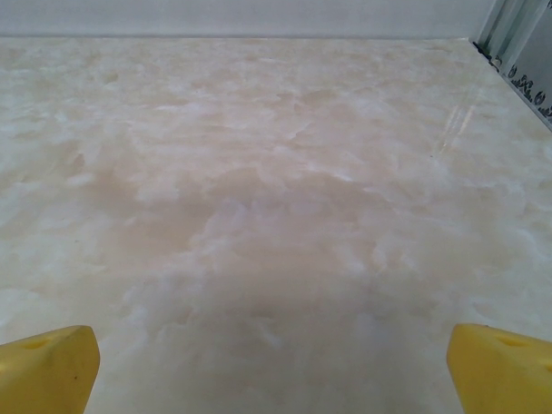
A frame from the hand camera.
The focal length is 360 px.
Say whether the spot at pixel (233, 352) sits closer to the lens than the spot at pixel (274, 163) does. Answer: yep
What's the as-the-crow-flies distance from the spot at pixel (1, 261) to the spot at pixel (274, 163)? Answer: 173 mm
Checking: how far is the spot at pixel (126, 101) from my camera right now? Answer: 298 mm
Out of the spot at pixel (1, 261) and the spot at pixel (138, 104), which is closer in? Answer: the spot at pixel (1, 261)
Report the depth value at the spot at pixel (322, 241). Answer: 210 mm
